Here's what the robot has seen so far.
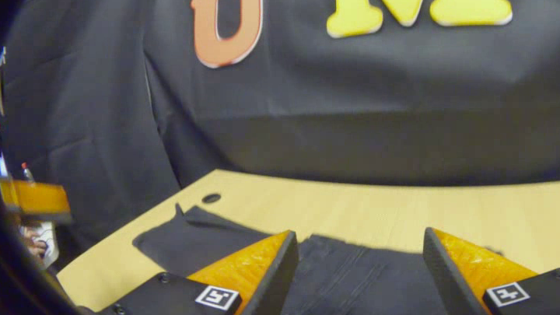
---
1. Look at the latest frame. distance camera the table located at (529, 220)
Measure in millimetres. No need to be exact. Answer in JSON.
{"estimate_mm": 270}
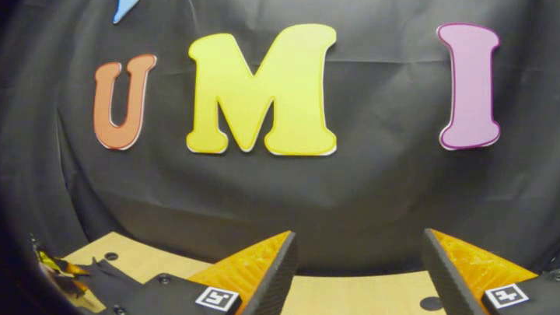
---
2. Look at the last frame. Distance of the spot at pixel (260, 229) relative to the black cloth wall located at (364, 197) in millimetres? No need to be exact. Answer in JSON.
{"estimate_mm": 273}
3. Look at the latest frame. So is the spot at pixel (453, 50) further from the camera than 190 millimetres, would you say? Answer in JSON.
{"estimate": true}
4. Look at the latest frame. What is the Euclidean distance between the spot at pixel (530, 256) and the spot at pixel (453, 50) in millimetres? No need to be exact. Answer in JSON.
{"estimate_mm": 803}
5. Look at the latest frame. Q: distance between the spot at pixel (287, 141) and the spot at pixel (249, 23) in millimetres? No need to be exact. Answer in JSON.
{"estimate_mm": 371}
